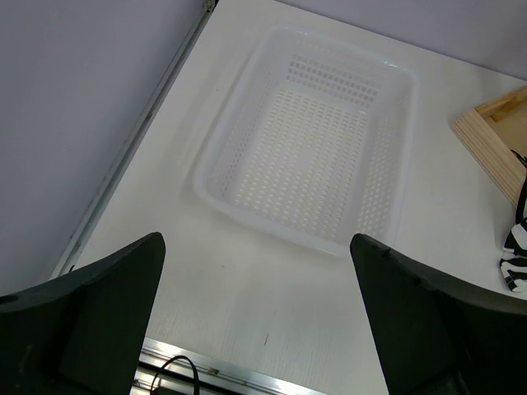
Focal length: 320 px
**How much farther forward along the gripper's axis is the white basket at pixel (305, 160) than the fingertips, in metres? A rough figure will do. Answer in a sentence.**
Along where the gripper points, the separation between its tips and the white basket at pixel (305, 160) is 0.32 m.

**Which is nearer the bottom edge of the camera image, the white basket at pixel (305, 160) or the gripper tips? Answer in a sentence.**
The gripper tips are nearer the bottom of the camera image than the white basket at pixel (305, 160).

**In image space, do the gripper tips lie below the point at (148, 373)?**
No.

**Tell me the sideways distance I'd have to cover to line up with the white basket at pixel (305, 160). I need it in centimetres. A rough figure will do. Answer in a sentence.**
Centering the tool tip on the white basket at pixel (305, 160) calls for a sideways translation of 7 cm to the right.

